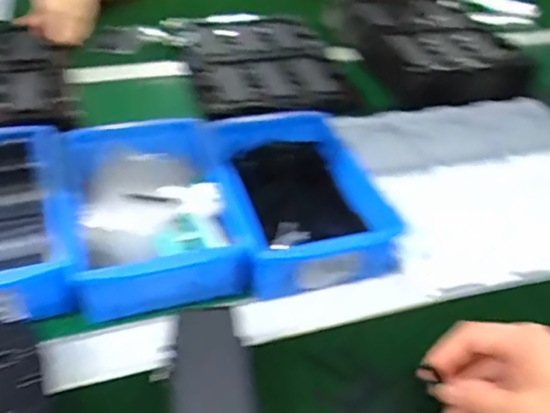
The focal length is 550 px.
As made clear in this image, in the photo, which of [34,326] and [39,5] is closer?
[34,326]

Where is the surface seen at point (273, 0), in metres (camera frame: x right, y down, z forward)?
(-0.004, -0.417, 1.116)

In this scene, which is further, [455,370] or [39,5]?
[39,5]

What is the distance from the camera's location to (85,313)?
0.42 m

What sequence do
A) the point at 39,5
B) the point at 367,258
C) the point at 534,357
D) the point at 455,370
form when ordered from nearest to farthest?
the point at 534,357 < the point at 455,370 < the point at 367,258 < the point at 39,5

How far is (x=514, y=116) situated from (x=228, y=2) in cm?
65.8

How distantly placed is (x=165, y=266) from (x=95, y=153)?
0.18 metres

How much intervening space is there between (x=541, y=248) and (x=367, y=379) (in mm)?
459

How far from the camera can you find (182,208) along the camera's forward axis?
1.597 ft

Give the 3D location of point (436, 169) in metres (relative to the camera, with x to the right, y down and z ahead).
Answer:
(0.180, -0.041, 0.617)

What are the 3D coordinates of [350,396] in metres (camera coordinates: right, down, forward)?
(0.054, 0.135, 0.393)

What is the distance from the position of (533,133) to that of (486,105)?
0.07 meters

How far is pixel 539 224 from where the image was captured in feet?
2.42

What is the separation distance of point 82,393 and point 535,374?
0.30m

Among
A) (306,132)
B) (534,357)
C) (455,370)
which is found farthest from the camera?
(306,132)

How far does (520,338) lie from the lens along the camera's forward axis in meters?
0.34

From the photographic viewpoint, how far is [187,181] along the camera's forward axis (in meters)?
0.51

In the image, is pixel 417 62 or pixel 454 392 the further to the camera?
pixel 417 62

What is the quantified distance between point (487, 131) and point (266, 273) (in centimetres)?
41.7

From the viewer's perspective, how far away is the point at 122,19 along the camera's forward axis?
116.7cm

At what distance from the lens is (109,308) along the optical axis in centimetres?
43.2

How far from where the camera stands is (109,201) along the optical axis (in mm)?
503

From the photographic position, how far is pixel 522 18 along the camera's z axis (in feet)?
3.75
